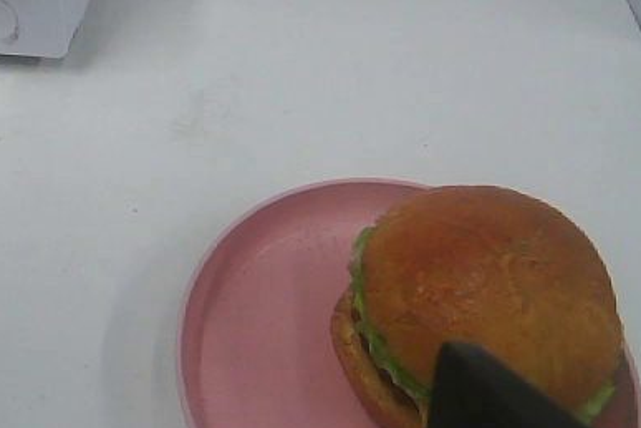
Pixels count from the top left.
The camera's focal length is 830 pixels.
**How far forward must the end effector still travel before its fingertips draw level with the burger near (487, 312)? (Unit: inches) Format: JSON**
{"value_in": 6.2}

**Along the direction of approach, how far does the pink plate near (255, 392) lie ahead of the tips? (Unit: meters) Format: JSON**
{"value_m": 0.213}

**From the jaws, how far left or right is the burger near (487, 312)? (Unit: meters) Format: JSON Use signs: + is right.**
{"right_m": 0.105}

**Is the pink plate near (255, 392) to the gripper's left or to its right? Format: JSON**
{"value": "right"}

